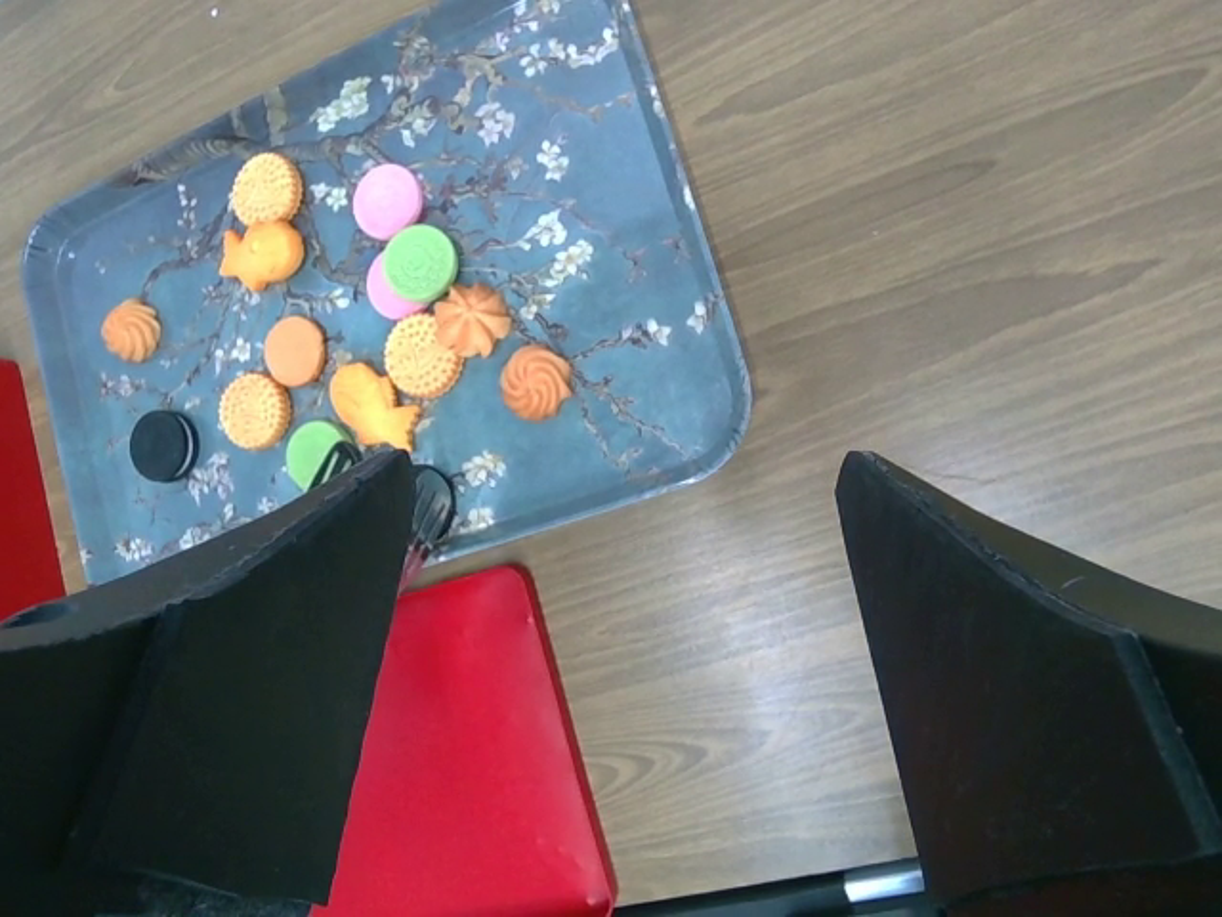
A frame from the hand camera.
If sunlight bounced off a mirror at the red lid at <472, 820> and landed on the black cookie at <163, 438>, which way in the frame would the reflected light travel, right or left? left
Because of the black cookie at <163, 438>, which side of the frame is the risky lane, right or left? left
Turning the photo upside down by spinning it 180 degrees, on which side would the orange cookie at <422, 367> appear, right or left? right
